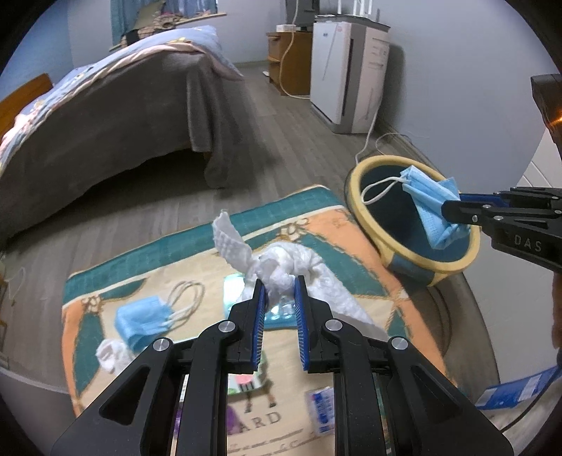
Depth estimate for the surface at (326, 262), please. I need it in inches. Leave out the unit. 10.5
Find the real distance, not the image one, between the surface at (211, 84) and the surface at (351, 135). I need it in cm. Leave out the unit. 71.2
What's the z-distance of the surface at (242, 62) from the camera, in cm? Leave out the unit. 225.9
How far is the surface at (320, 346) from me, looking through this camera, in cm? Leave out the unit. 7.1
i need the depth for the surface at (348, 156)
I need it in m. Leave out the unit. 0.828
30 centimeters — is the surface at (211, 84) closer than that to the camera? No
